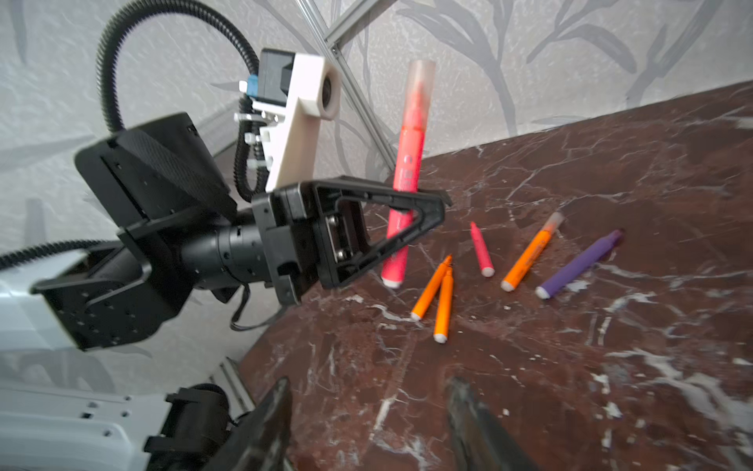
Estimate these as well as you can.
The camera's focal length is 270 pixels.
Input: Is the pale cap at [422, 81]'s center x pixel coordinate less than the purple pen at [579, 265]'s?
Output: yes
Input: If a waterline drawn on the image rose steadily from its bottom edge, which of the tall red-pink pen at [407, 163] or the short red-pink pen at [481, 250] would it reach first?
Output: the short red-pink pen
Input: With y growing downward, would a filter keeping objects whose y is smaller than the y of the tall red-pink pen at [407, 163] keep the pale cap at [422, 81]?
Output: yes
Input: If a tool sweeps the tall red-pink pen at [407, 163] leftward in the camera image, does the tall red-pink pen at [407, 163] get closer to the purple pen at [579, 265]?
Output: no
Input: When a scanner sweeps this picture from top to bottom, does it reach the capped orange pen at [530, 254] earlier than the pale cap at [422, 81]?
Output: no
